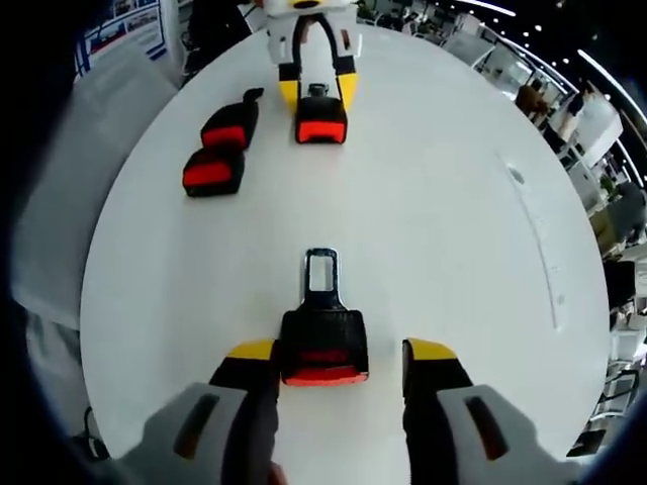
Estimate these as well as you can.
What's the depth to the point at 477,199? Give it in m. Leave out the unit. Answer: 0.208
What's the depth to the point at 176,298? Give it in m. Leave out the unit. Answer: 0.131
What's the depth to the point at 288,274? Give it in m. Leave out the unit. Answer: 0.151
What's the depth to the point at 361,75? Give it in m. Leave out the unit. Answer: 0.307
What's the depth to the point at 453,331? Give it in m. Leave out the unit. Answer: 0.149
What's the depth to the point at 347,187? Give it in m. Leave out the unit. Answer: 0.187
